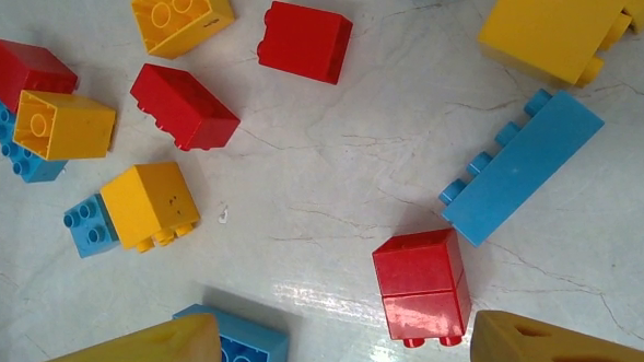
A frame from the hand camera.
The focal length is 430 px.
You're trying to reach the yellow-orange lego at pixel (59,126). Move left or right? left
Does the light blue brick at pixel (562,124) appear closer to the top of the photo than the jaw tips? yes
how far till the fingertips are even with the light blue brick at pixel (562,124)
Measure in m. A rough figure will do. 0.08 metres
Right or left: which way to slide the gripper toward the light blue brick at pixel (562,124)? right
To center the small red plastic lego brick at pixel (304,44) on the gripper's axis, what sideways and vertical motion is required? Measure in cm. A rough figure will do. 2 centimetres to the left, 4 centimetres up
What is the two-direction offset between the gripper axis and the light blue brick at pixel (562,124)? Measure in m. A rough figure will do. 0.08 metres to the right, 0.02 metres up
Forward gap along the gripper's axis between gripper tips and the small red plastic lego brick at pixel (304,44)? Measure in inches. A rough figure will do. 6 inches
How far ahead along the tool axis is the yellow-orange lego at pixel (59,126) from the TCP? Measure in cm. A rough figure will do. 16 centimetres
